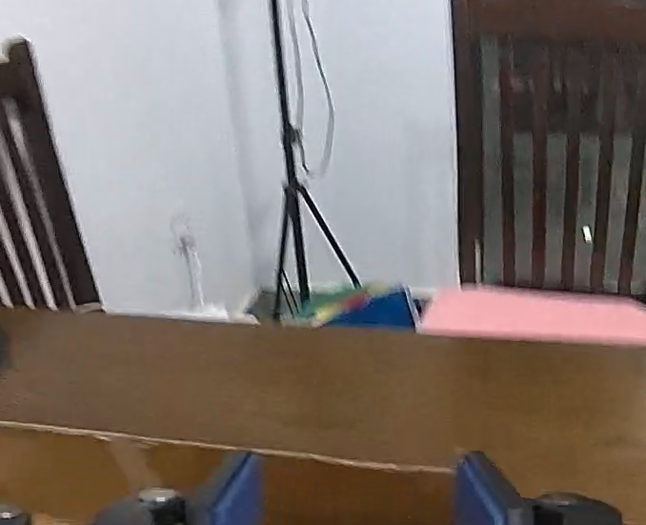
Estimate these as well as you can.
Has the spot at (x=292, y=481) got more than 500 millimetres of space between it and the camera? no
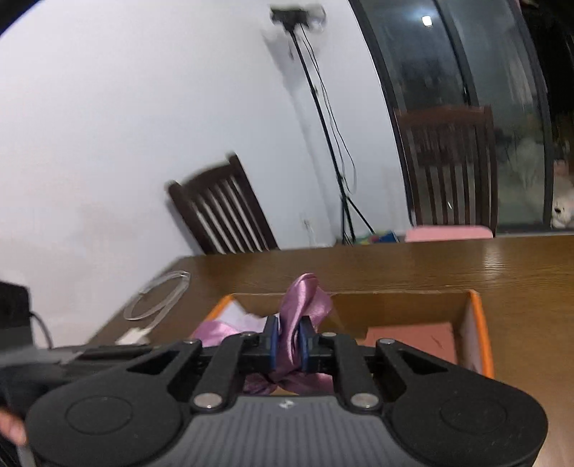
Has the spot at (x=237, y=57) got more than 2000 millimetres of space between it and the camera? no
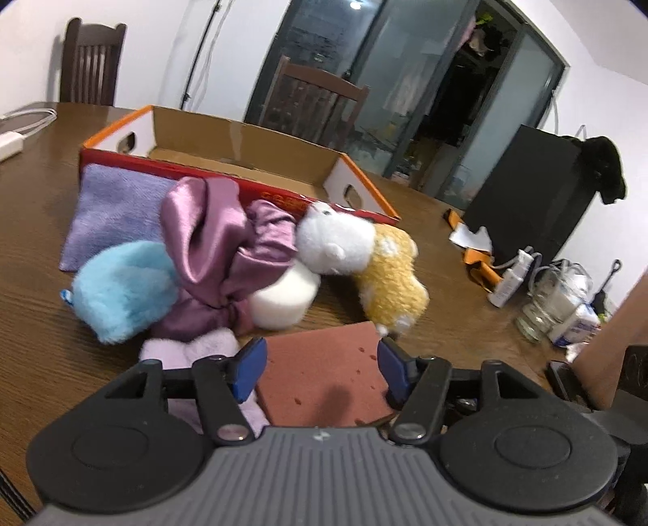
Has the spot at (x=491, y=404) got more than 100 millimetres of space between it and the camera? no
